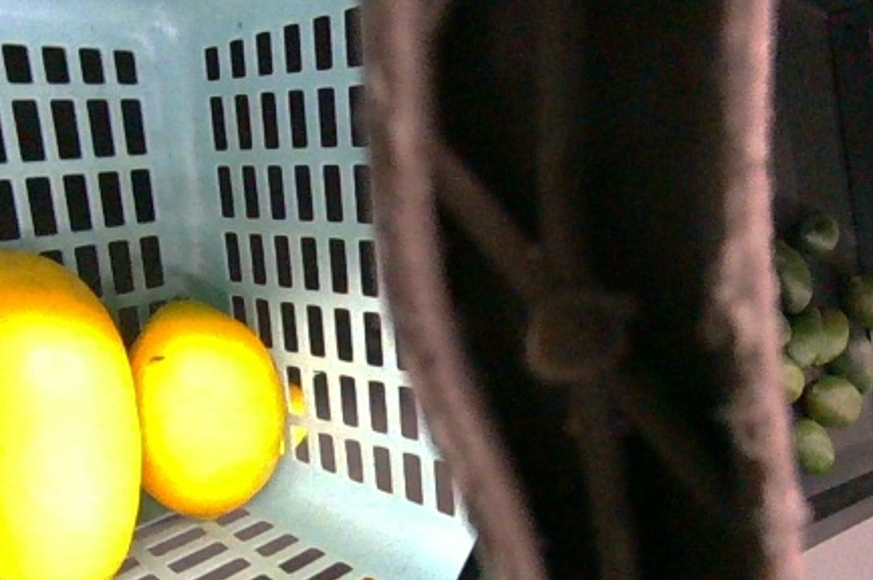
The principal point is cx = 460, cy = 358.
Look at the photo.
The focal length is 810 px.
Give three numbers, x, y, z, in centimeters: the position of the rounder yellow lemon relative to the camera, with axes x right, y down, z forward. -9.4, 2.0, 30.2
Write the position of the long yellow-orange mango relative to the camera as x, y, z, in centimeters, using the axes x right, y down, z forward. -13.4, 2.2, 25.2
